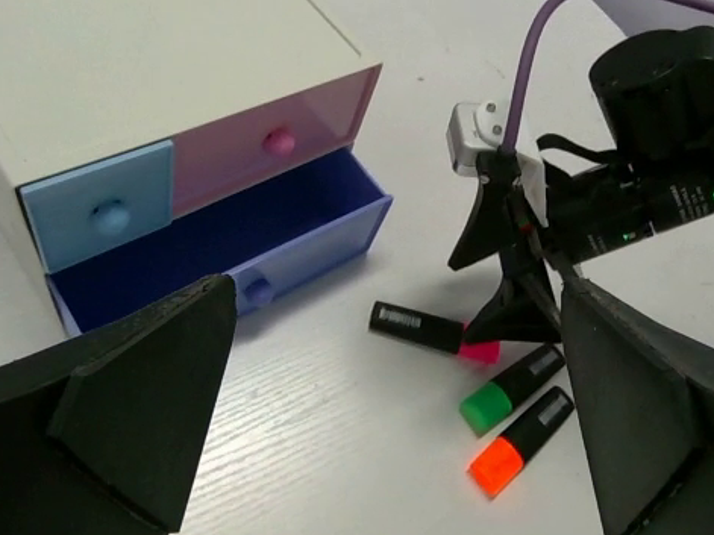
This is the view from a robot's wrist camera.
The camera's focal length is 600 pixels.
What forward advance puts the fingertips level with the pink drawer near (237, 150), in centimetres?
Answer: 19
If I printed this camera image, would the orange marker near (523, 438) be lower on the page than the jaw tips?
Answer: yes
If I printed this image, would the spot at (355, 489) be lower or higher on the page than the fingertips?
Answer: lower
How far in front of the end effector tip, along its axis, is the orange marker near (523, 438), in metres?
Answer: 0.07
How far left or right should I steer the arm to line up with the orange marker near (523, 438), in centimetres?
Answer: 8 to the right
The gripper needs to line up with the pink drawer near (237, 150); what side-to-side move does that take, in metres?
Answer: 0.11 to the left
